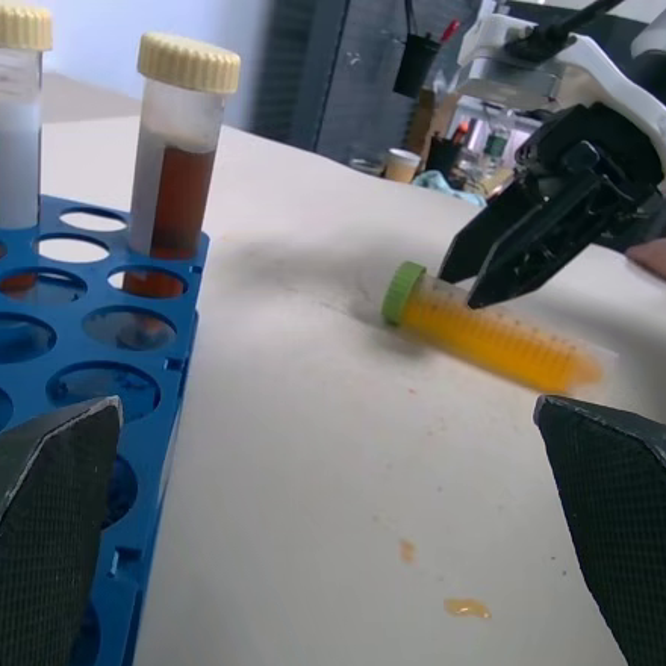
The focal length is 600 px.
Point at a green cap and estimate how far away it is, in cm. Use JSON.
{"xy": [410, 273], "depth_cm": 31.7}
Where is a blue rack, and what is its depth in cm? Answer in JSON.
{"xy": [77, 339], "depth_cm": 17.1}
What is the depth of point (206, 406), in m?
0.232
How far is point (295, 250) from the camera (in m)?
0.397
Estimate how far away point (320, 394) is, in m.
0.254
